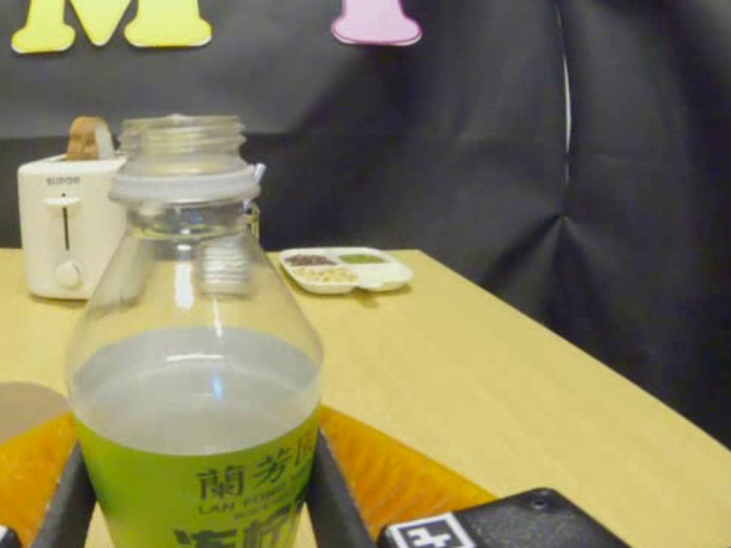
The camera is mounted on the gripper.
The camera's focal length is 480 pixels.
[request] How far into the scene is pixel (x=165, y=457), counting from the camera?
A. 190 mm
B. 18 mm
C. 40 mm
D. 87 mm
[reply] D
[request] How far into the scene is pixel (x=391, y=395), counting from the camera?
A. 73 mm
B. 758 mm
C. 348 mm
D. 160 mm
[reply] C
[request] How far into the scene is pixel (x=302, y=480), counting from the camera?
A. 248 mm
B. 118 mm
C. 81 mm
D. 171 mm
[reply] B
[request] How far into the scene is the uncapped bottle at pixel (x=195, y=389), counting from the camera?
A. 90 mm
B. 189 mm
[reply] A
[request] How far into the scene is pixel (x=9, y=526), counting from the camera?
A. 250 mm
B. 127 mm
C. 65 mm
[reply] C
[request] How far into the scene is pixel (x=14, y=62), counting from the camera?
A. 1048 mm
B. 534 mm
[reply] B
